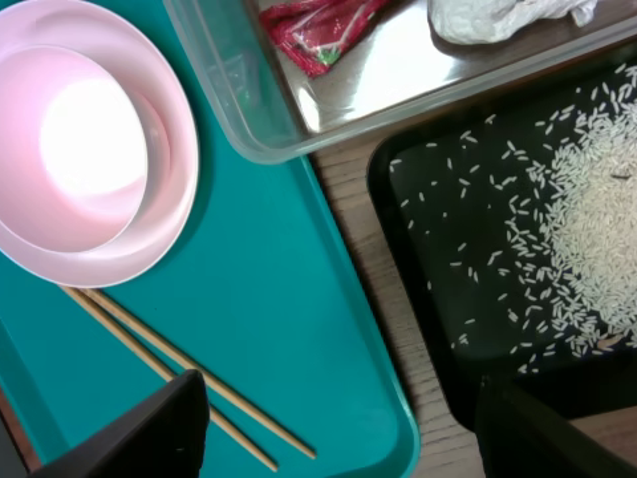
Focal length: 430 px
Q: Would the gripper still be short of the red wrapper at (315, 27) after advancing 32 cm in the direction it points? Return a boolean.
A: false
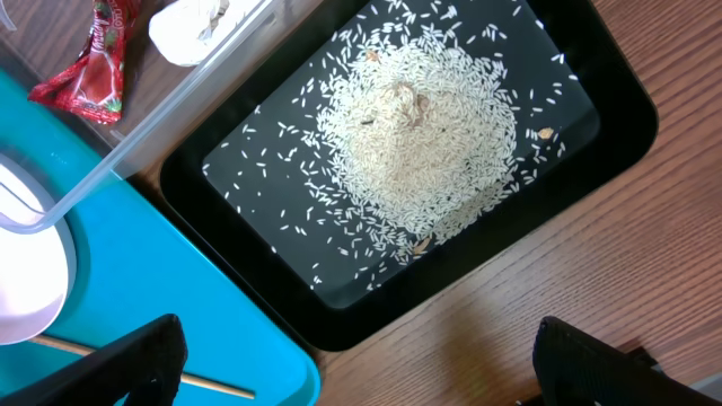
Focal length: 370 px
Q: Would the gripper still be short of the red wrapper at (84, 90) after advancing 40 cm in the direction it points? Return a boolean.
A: false
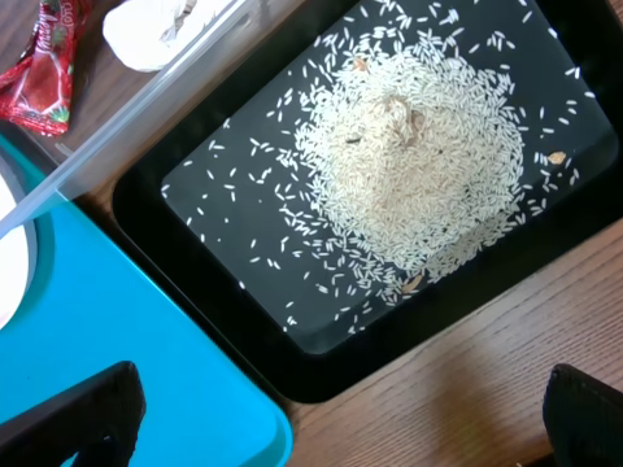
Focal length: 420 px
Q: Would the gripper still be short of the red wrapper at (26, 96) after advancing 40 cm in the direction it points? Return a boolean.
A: false
